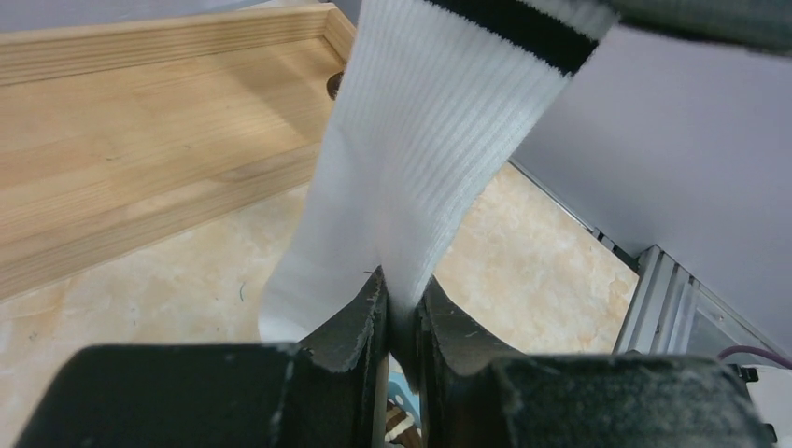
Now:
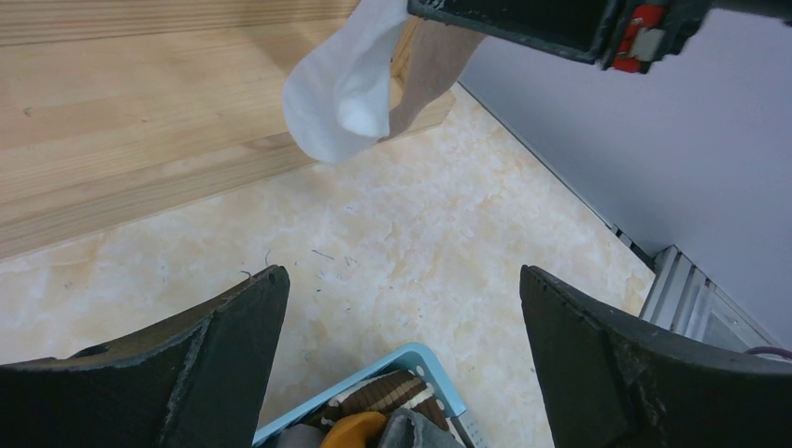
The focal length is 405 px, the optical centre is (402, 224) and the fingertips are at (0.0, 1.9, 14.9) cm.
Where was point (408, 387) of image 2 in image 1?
[388, 419]
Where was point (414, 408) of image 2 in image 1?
[393, 440]
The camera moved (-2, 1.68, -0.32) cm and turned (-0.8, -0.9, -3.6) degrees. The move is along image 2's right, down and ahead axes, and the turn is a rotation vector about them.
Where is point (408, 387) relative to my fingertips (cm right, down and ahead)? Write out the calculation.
In image 1: (388, 419)
Lens distortion: small
With the camera's turn undone = (388, 419) rotated by (0.8, 0.9, 3.6) degrees = (382, 411)
Disparity in x = 382 - 408 = -26 px
Pixels from centre = 382 - 402 = -20 px
Depth = (focal length · move right - pixels from centre · move ahead) / disparity = (405 · (-2) - (-20) · (-0.32)) / (-26) = (-810 - 6.4) / (-26) = -816.4 / (-26) = 31.4 cm
Right of the camera ≈ 0.5 cm
Down from the camera ≈ 12.8 cm
Offset = (right, down, depth) - fingertips = (0.5, 12.8, 31.4) - (0.0, 1.9, 14.9) = (0.5, 10.9, 16.5) cm
Is that point where the fingertips would close? no
